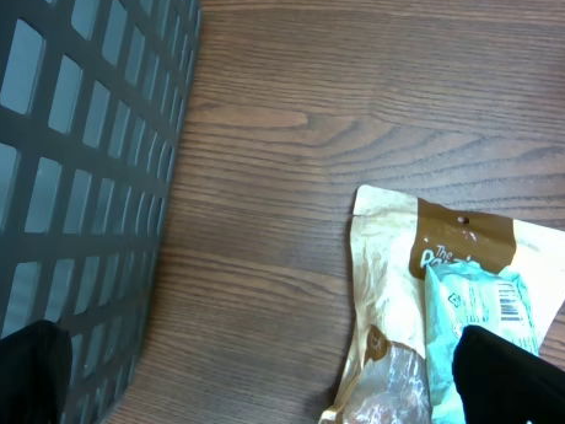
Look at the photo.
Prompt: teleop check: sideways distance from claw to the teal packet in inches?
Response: right: 5 inches

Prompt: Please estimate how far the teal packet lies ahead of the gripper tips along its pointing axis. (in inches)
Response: approximately 5 inches

